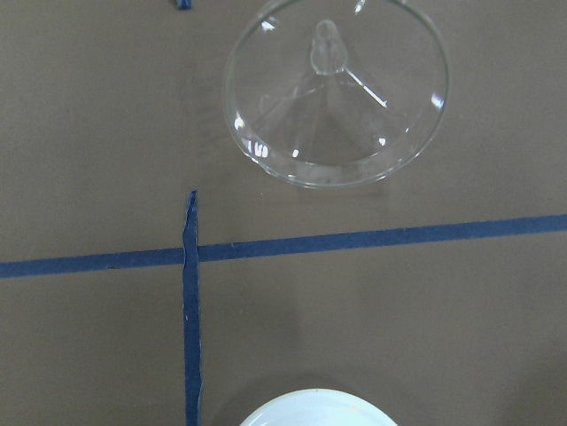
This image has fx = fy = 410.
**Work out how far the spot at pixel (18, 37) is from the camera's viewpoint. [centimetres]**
about 29.1 cm

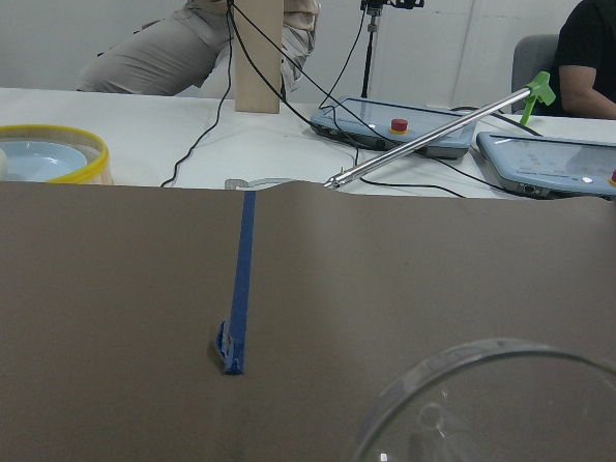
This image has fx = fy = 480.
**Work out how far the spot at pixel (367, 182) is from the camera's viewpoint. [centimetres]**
about 74.3 cm

